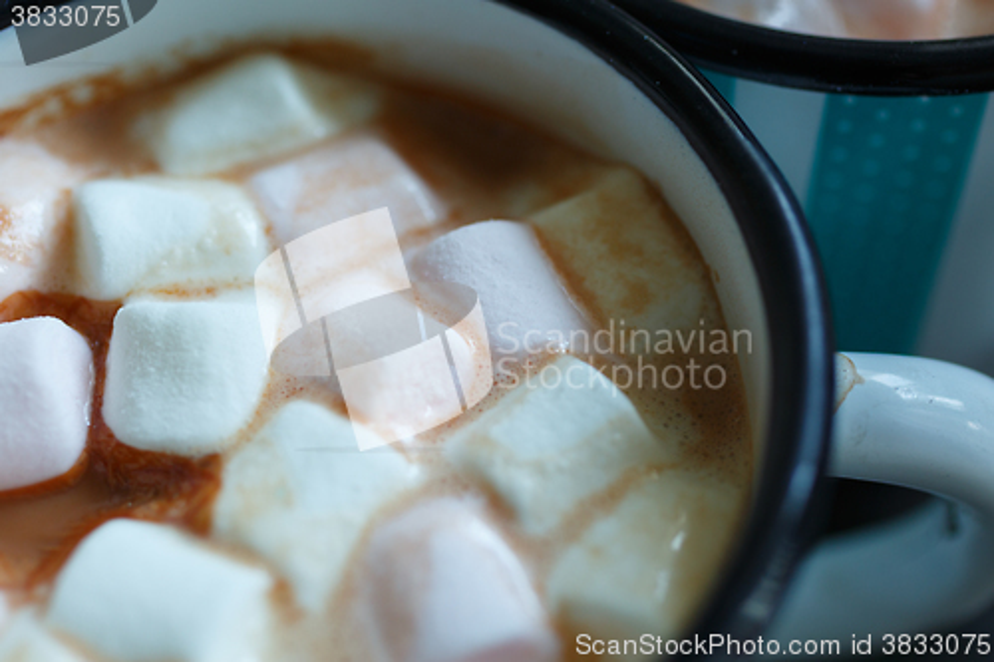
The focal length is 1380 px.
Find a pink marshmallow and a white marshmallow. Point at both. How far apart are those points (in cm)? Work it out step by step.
Pink marshmallow: at (505, 287), depth ≈ 10.7 cm
White marshmallow: at (253, 114), depth ≈ 11.7 cm
Offset in the image plane ≈ 2.6 cm
Depth offset = 11.7 - 10.7 = 1.0 cm
Straight-line distance = √(offset in the image plane² + depth offset²) = √(2.6² + 1.0²) = 2.8 cm
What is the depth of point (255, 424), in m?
0.102
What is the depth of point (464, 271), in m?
0.108
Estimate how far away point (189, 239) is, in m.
0.110
